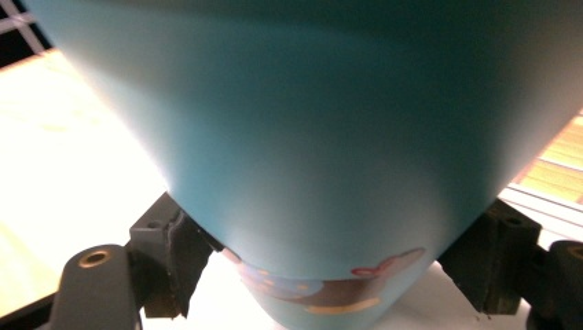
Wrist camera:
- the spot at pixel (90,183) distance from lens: 21.4 centimeters
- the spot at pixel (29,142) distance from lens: 25.6 centimeters
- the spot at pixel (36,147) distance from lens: 25.1 centimeters
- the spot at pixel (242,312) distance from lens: 14.5 centimeters
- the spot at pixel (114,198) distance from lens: 20.2 centimeters
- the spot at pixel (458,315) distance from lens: 14.2 centimeters
